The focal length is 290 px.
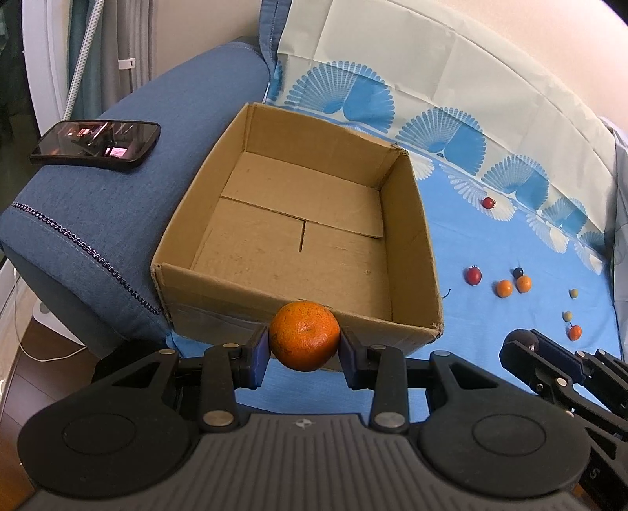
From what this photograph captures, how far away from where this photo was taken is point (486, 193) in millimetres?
703

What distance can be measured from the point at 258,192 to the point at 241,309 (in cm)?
24.8

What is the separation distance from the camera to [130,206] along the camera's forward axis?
24.3cm

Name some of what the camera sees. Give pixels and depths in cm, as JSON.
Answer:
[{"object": "dark berry", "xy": [518, 271], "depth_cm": 53.4}, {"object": "black phone", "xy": [96, 144], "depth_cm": 23.3}, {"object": "large orange mandarin", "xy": [303, 333], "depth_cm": 12.6}, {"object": "plum", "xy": [521, 337], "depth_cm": 14.6}, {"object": "blue cloth", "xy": [490, 333], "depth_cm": 43.5}]

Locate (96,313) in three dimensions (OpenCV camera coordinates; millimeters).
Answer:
(-182, 44, 204)

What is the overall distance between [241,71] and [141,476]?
2.063 ft

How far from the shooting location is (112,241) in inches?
8.69

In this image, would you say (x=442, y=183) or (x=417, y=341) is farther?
(x=442, y=183)

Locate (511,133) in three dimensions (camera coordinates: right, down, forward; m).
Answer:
(0.580, -0.365, 0.614)

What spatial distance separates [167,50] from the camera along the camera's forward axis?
2.388 feet

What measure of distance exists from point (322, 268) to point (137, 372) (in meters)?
0.334

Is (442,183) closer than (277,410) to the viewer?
No

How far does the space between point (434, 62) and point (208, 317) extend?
2.394 ft

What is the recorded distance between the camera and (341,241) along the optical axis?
0.438 metres

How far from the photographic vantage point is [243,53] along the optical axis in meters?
0.535

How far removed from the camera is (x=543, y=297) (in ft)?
1.731

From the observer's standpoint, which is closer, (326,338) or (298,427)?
(298,427)

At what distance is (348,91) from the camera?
2.040 feet
